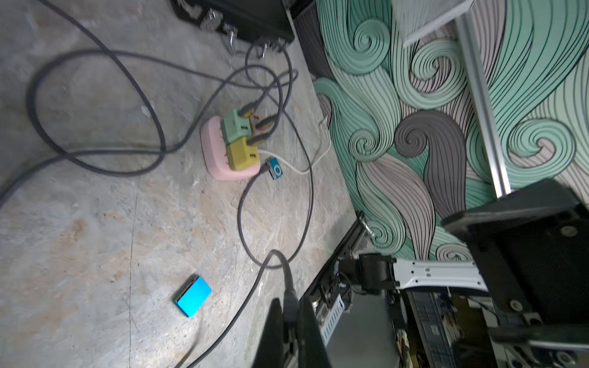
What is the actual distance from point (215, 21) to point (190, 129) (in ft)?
0.659

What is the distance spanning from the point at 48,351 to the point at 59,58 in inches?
11.02

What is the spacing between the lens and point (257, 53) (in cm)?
50.2

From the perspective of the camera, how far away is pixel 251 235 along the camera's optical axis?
1.238 ft

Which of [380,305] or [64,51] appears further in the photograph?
[380,305]

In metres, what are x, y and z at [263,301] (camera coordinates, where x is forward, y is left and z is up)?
(0.367, 0.049, -0.188)

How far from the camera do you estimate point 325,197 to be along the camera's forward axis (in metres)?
0.608

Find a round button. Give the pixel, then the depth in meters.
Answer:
[276,168], 0.454 meters

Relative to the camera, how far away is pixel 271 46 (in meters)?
0.515

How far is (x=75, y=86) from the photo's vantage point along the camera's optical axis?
9.24 inches

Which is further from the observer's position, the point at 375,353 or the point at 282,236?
the point at 375,353

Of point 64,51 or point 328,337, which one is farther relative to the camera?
point 328,337

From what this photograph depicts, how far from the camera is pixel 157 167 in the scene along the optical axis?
0.282 metres

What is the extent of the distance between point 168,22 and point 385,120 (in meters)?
0.625

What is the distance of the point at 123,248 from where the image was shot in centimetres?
23.8

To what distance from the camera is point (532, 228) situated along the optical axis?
0.490 feet

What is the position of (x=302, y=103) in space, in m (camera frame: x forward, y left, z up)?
(0.628, -0.038, 0.241)

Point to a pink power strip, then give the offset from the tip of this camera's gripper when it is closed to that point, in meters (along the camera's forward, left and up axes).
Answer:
(220, 160), offset (0.232, 0.112, 0.092)

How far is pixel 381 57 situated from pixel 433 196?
1.474 feet
